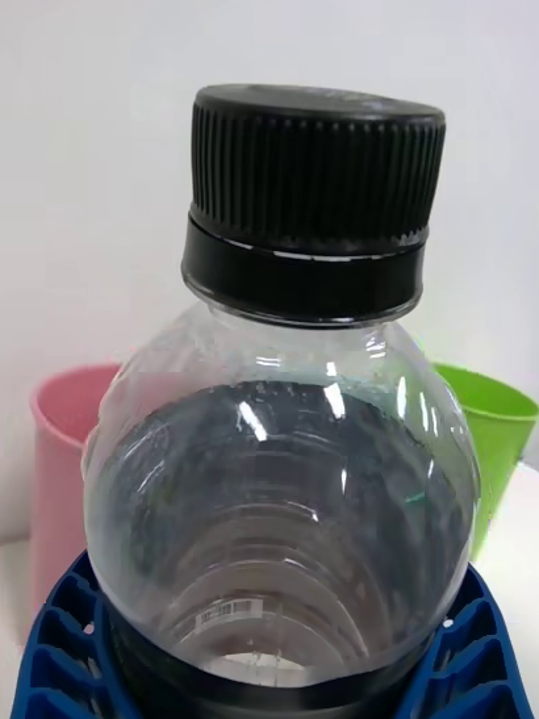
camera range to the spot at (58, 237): 43.8cm
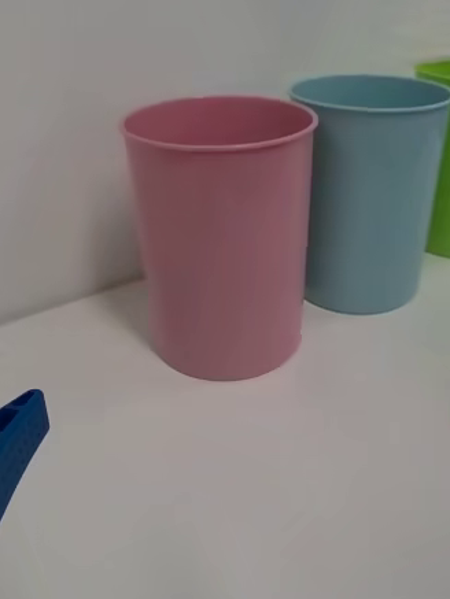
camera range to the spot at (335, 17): 60.6cm
